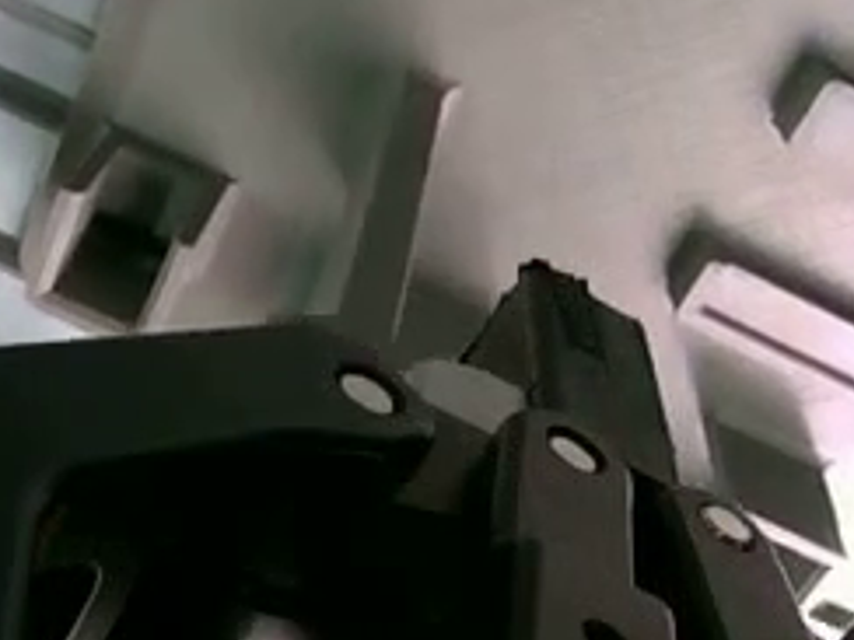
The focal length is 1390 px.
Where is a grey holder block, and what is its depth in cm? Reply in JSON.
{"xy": [124, 218], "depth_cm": 31.7}
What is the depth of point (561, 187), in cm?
31.8
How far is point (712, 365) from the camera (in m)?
0.341
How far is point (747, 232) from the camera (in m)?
0.322
